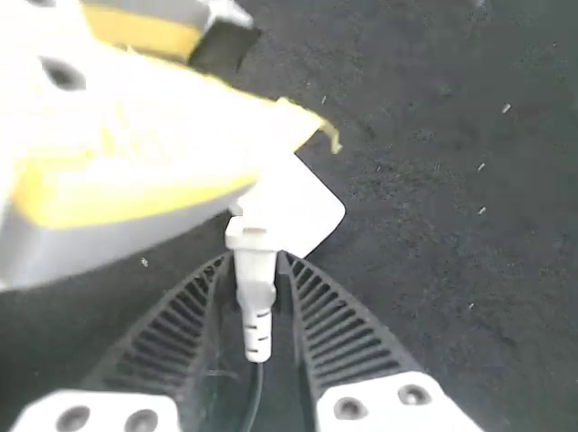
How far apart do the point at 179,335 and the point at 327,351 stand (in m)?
0.031

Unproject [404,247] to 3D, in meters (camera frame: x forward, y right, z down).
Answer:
(0.182, 0.050, 0.014)

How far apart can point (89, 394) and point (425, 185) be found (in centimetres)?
16.3

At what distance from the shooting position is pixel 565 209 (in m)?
0.206

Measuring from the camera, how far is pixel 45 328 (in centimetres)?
14.4

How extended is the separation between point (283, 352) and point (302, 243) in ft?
0.143

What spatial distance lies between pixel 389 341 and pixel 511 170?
0.155 m

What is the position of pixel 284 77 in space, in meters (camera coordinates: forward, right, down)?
(0.193, -0.002, -0.065)

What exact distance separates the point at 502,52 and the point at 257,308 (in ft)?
0.665

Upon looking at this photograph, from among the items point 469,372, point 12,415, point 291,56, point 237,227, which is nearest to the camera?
point 237,227

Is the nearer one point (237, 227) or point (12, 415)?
point (237, 227)

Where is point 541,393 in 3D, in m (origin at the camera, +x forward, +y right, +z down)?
(0.176, 0.106, 0.075)

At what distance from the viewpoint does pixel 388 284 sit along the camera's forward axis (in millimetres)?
176

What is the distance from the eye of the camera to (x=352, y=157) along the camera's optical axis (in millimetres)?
189

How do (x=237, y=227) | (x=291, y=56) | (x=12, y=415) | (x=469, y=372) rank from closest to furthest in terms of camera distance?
(x=237, y=227), (x=12, y=415), (x=469, y=372), (x=291, y=56)

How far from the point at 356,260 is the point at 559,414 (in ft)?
0.352

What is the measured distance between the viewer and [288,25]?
201 mm

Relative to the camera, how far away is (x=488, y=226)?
0.194 m

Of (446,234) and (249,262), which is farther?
(446,234)

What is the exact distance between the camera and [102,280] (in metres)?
0.153

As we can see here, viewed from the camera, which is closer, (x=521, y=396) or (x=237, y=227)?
(x=237, y=227)

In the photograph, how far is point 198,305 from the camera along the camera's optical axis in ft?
0.320

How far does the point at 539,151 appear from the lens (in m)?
0.213
